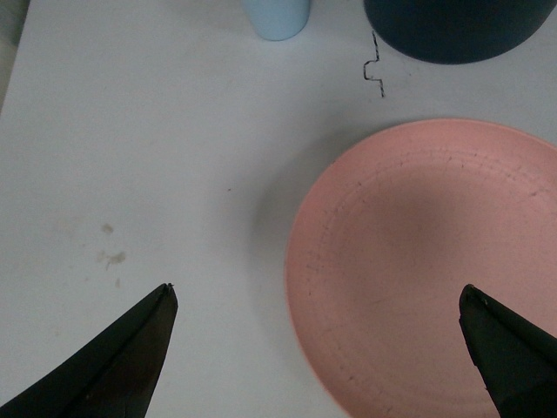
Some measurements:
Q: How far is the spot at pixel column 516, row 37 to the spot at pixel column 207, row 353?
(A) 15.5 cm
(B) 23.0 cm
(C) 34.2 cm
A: C
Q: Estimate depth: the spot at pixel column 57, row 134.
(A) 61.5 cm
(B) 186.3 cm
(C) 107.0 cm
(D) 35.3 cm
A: D
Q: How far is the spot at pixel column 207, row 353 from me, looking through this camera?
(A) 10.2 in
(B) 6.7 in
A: A
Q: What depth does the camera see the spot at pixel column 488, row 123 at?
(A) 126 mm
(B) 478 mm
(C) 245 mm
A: C
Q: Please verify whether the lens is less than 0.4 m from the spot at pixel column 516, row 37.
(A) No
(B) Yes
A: B
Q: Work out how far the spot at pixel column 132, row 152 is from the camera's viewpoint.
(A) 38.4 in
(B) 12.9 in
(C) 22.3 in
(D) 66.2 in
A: B
